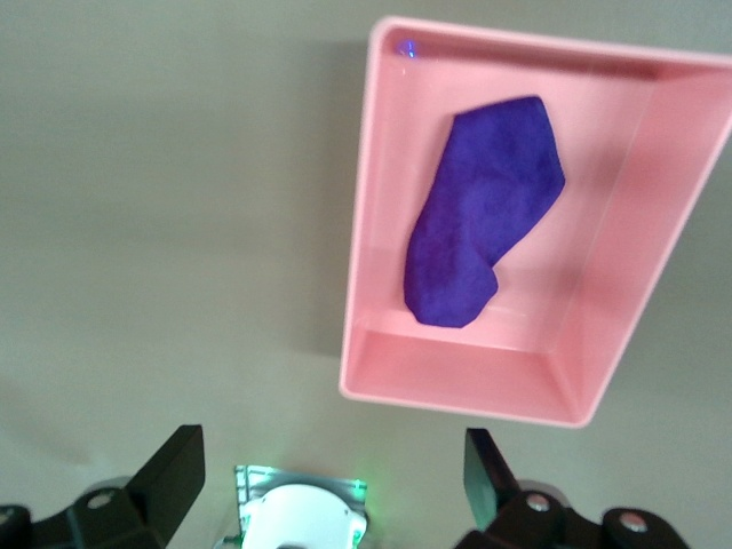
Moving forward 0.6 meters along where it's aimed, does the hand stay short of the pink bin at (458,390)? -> No.
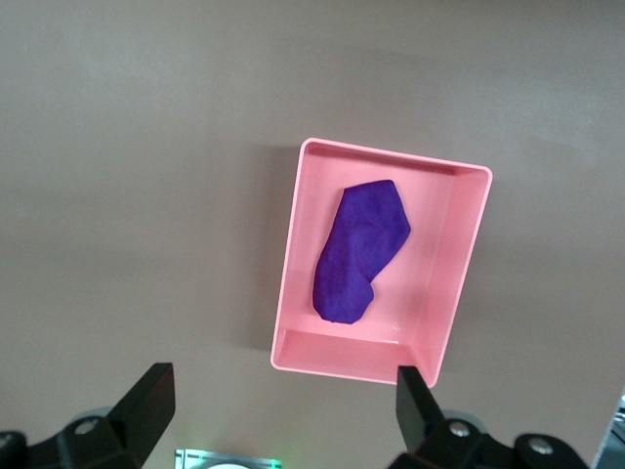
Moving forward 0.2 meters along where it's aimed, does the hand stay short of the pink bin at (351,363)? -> Yes.
